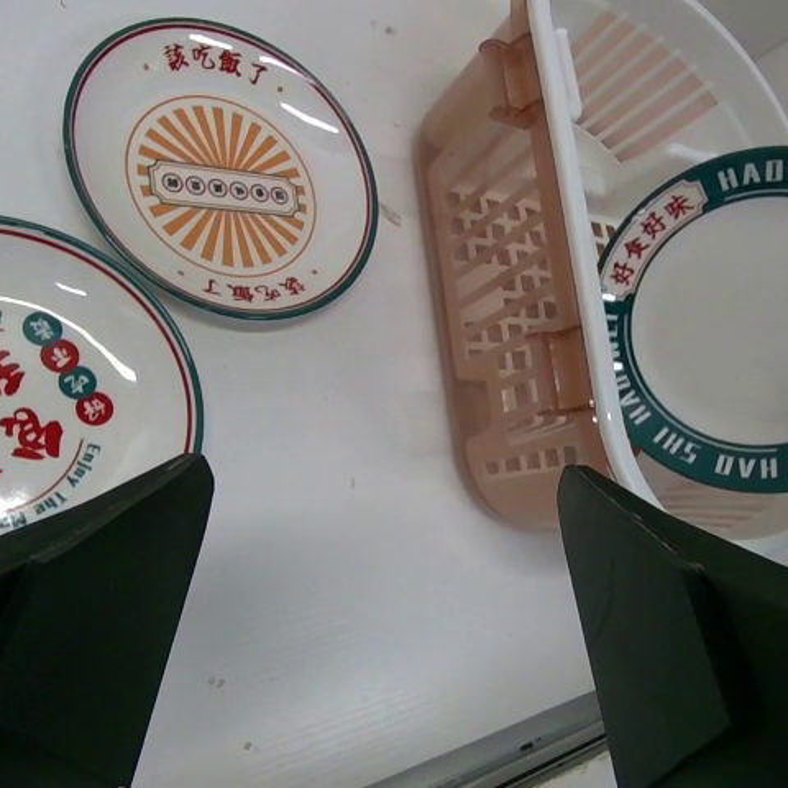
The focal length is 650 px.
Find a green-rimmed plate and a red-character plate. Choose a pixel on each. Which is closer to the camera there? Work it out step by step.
Green-rimmed plate: pixel (774, 255), depth ≈ 37.2 cm
Red-character plate: pixel (40, 384), depth ≈ 32.8 cm
Depths: 32.8 < 37.2
Answer: red-character plate
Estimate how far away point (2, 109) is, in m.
0.346
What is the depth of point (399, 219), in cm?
49.0
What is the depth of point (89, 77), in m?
0.358
